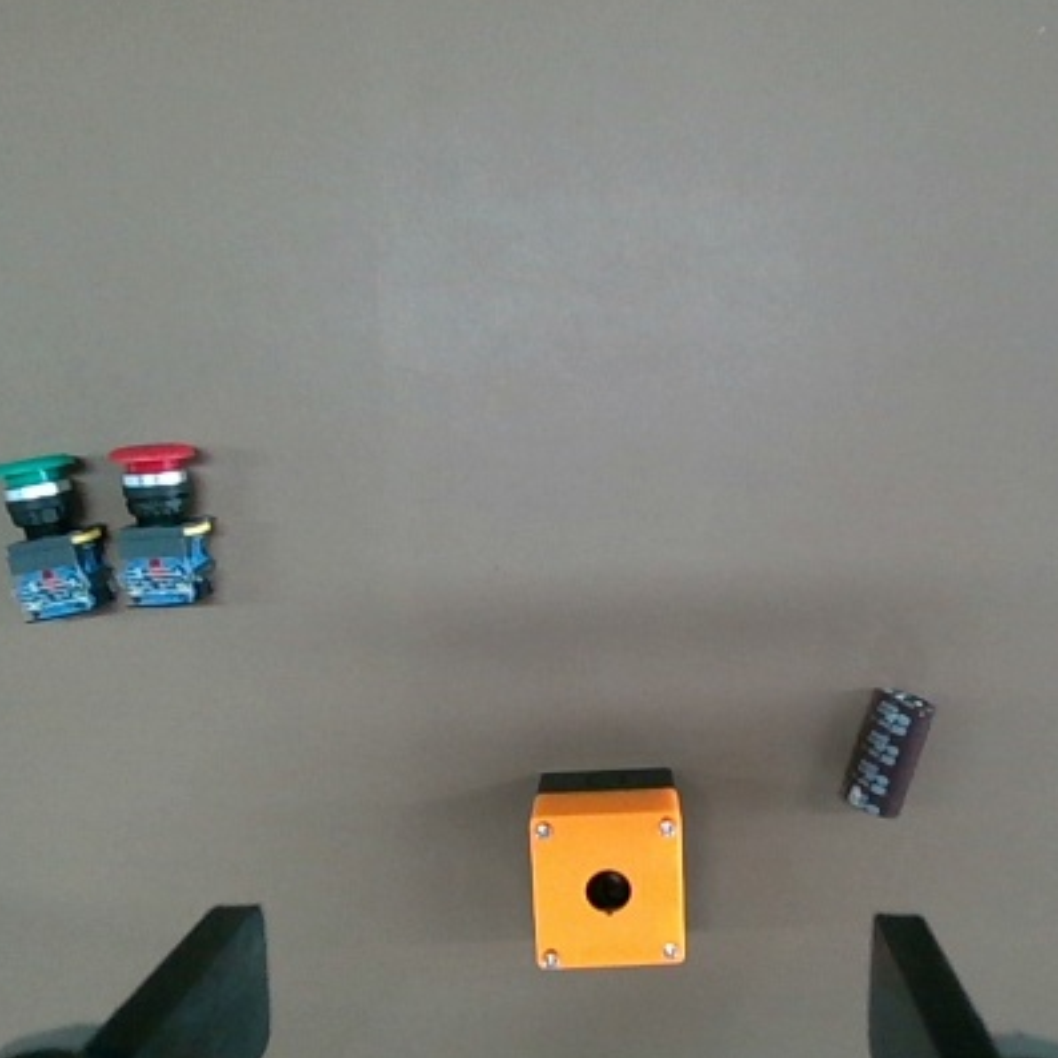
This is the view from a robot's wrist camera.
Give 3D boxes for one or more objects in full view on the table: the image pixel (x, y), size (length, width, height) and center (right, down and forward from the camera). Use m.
1. orange box: [606, 848], [0.083, 0.071, 0.062], [0.040, 0.168, 0.518] m
2. black cylindrical capacitor: [883, 763], [0.064, 0.029, 0.027], [0.185, 0.114, 0.518] m

